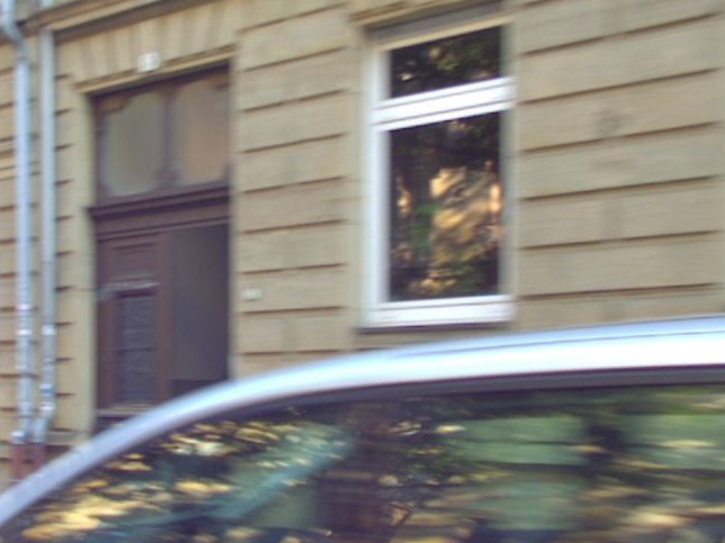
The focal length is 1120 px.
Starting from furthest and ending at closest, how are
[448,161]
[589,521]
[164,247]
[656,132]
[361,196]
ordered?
[448,161]
[164,247]
[361,196]
[656,132]
[589,521]

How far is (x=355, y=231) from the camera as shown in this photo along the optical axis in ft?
27.2

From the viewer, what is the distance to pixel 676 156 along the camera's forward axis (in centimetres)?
732

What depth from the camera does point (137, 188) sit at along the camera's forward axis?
1029cm

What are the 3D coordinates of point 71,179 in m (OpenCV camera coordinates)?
(-2.50, -0.80, 9.60)

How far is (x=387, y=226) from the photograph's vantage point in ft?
27.7

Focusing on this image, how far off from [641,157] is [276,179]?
2540 millimetres

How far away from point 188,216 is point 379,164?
5.50 feet

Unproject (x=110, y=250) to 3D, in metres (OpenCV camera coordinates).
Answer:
(-2.13, -0.21, 9.51)

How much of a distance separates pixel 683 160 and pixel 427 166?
1912 mm

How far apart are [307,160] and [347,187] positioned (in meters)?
0.40

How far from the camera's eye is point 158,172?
9411mm

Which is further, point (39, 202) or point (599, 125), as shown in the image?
point (39, 202)

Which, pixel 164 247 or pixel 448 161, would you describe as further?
pixel 448 161

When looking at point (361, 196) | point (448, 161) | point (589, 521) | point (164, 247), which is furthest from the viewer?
point (448, 161)

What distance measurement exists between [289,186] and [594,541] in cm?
557

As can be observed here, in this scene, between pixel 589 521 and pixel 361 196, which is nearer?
pixel 589 521

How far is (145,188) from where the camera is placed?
10410 millimetres

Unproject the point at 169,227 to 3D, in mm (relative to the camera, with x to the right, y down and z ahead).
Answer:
(-1575, -370, 9244)

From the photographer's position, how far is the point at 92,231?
966cm

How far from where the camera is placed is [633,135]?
7480 mm

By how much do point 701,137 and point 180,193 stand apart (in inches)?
150

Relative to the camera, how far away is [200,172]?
921 cm
